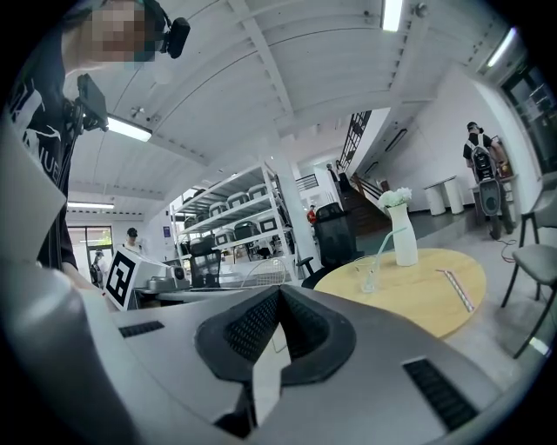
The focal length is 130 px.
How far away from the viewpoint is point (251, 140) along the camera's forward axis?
2.23 m

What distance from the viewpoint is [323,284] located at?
0.52 m

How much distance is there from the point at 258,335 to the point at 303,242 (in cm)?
184.9

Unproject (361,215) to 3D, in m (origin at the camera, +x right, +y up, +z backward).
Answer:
(2.764, 0.184, -4.059)

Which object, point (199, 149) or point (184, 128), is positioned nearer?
point (184, 128)

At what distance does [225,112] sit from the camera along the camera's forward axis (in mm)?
1593

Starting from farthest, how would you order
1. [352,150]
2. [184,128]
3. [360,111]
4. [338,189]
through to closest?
1. [352,150]
2. [338,189]
3. [360,111]
4. [184,128]

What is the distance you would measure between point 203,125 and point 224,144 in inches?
24.66

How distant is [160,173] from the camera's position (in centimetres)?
227.7

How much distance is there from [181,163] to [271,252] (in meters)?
3.73

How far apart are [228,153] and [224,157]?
131 millimetres

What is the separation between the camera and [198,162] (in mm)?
2289

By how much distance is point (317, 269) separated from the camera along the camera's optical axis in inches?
72.41

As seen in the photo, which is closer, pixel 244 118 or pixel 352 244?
pixel 352 244

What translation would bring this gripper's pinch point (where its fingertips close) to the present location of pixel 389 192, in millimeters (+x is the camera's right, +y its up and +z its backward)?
(428, 165, -310)

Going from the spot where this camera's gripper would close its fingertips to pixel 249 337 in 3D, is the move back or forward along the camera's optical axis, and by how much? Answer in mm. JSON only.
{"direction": "back", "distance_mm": 37}

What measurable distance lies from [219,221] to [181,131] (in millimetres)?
1632

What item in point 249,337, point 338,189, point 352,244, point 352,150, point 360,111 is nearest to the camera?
point 249,337

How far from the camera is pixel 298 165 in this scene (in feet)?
24.02

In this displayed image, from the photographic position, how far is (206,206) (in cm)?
232.4

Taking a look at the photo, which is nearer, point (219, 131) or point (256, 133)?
point (219, 131)

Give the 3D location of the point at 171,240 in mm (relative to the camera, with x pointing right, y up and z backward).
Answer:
(-4618, -809, -4660)

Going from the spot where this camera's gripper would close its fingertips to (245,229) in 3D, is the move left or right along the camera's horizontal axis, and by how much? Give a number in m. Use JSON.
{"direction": "left", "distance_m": 0.473}

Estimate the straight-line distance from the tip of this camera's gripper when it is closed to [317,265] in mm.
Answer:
1912

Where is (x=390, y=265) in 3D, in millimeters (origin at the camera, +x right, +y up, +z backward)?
(471, -189, -451)

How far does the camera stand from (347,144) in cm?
491.9

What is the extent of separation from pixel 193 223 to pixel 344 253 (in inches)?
94.68
